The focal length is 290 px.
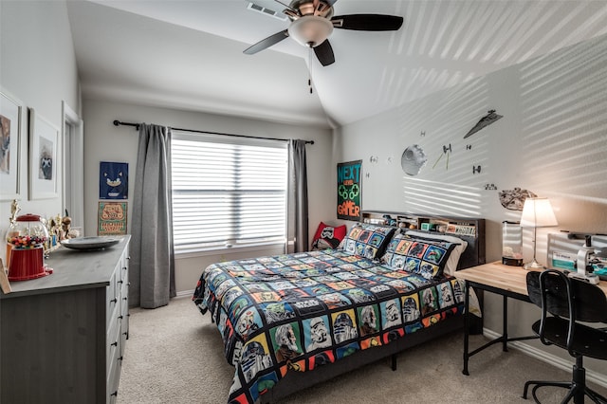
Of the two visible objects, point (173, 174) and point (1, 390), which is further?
point (173, 174)

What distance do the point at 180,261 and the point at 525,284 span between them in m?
3.74

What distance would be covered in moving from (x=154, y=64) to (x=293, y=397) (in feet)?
11.8

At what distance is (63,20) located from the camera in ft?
8.18

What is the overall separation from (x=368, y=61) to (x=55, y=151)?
3154 millimetres

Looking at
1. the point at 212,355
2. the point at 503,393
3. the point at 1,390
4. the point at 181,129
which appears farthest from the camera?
the point at 181,129

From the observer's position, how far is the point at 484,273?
230 cm

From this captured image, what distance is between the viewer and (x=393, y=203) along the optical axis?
3875 millimetres

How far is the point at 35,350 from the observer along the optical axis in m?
1.24

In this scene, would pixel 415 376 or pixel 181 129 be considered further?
pixel 181 129

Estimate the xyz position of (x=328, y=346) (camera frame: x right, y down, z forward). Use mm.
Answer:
(172, 987, 1968)

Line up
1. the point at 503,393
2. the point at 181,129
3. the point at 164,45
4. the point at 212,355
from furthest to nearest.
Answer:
the point at 181,129, the point at 164,45, the point at 212,355, the point at 503,393

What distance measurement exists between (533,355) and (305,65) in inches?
156

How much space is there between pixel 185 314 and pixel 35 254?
7.34 feet

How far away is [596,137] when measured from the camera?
2.16m

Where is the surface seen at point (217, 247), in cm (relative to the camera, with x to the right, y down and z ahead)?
(-124, 66, 416)

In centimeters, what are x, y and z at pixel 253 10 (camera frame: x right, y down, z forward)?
(-46, -178, 269)

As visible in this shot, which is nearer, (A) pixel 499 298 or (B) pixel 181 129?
(A) pixel 499 298

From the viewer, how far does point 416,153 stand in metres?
3.54

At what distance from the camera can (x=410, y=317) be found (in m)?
2.34

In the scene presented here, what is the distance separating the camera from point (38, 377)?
4.10 feet

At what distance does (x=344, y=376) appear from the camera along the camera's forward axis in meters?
2.21

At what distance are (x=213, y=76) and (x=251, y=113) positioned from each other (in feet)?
2.55
